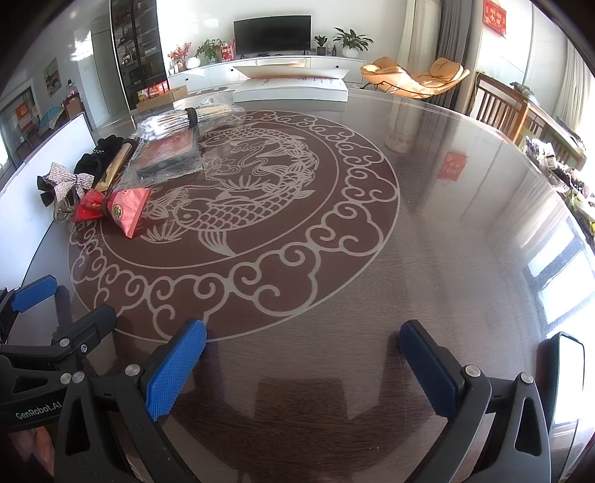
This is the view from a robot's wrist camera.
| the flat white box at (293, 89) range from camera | 316 mm. |
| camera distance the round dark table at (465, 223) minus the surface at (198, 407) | 74 mm. |
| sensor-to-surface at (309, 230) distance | 152 mm. |
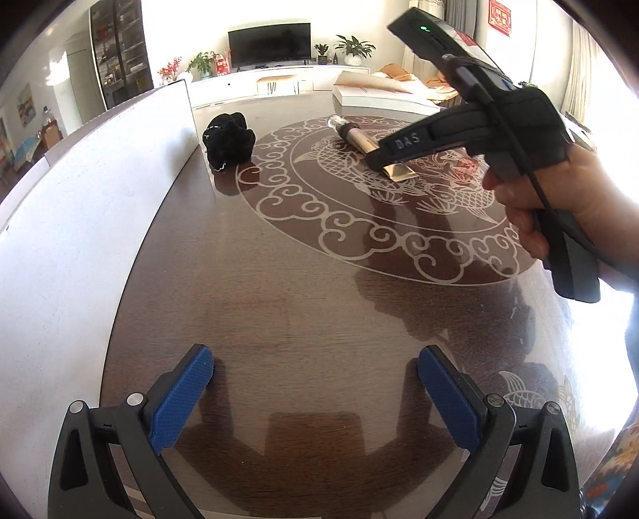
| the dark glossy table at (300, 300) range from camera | 134 mm. |
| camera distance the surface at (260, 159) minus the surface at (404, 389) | 129 mm. |
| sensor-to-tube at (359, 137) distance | 230 mm. |
